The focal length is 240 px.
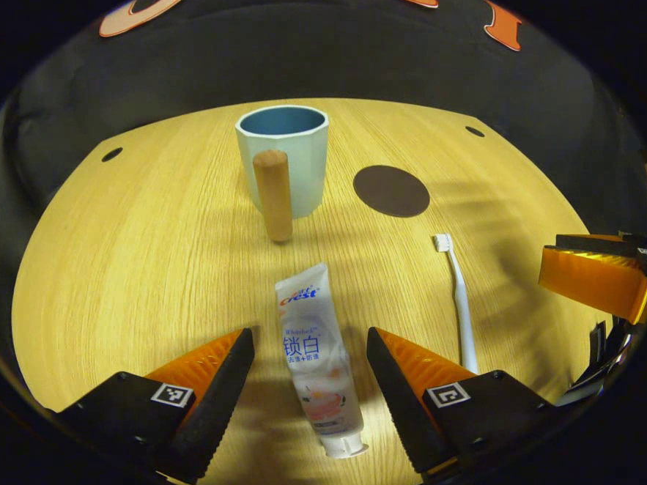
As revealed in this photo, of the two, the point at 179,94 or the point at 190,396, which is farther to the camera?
the point at 179,94

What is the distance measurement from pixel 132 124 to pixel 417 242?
0.76 metres

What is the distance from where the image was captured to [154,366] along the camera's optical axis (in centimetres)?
13.1

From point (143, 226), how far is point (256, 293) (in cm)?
17.7

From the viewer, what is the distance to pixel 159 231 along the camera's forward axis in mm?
214

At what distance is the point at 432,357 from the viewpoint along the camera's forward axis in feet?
0.33

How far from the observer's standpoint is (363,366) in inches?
5.86

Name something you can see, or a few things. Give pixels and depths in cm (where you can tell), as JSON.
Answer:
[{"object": "desk", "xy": [135, 253], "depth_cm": 19.6}, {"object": "cup", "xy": [285, 157]}, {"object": "toothpaste", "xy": [318, 363]}]

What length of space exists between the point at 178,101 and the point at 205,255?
0.54 meters

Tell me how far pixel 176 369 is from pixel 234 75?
62.5cm

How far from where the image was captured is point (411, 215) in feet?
0.78

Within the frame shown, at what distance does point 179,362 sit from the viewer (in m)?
0.09

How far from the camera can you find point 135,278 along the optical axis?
0.588 feet

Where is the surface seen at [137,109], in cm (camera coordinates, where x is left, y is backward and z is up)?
(49.5, -37.8, 41.7)

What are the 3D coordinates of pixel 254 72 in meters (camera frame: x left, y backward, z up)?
(0.153, -0.397, 0.458)

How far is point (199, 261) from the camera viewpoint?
195mm

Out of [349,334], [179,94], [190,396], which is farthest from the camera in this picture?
[179,94]

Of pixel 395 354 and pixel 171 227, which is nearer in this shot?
pixel 395 354
